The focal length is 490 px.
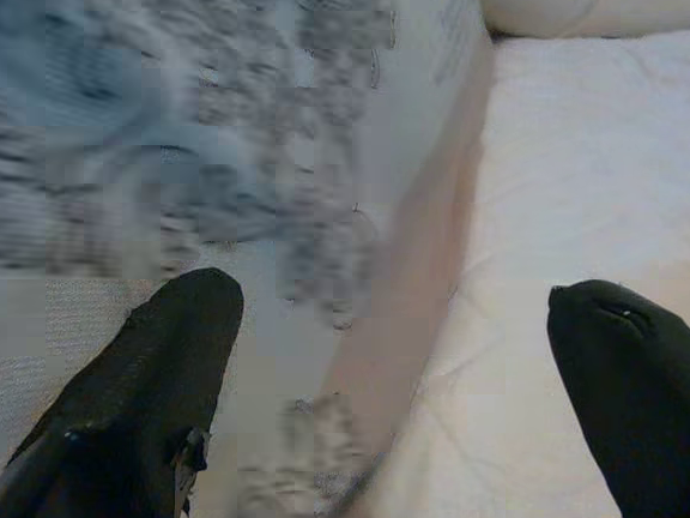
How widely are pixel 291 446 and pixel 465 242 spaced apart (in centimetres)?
29.8

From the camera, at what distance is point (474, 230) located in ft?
1.622

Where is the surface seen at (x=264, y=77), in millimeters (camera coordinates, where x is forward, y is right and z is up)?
(223, -36, 82)

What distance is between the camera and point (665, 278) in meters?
0.414

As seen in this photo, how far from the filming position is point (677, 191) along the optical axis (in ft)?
1.680

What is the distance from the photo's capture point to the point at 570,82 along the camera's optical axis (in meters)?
0.773

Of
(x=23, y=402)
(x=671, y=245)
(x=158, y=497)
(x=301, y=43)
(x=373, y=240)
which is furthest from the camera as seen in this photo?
(x=671, y=245)

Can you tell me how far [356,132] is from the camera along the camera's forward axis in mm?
312

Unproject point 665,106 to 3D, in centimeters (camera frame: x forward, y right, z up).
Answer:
(67.5, 44.6, 21.3)

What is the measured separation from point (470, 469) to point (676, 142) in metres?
0.521

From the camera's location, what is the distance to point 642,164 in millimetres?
561

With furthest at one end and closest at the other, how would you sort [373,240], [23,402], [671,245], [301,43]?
[671,245], [373,240], [301,43], [23,402]

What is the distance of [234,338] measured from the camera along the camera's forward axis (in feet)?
0.340

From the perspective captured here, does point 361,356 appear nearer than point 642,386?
No

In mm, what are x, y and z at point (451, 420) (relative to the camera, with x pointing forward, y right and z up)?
(328, 71, -108)

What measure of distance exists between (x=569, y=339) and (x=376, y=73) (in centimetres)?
29.4

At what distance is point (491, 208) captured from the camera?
52.3cm

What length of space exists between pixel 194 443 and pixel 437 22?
1.713ft

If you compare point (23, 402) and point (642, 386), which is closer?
point (642, 386)

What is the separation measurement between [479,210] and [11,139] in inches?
18.19

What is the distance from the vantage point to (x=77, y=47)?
132mm

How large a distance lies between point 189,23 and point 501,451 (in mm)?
287

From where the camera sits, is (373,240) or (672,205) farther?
(672,205)
